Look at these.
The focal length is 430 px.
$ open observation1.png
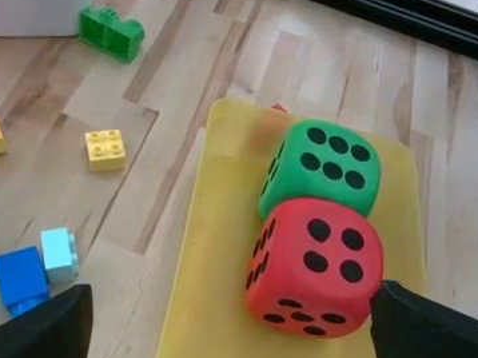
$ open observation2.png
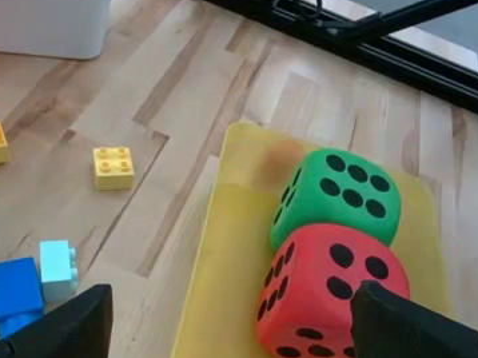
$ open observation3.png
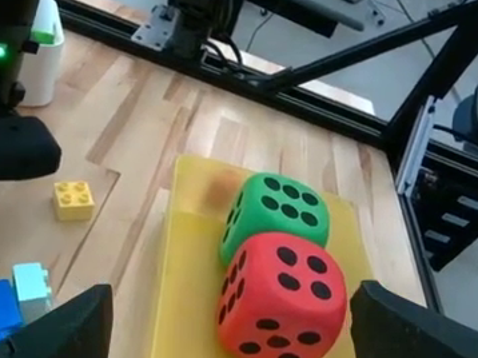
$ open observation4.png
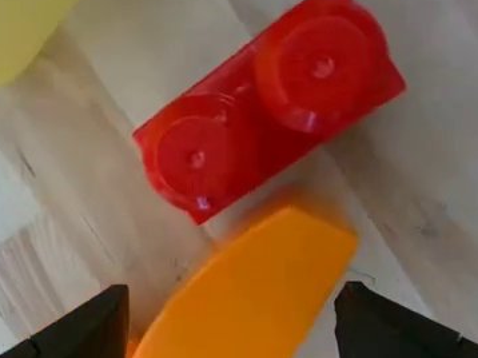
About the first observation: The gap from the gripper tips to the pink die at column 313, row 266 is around 20 cm.
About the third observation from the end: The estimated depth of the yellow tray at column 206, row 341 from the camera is 32 cm.
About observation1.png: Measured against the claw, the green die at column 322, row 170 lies right.
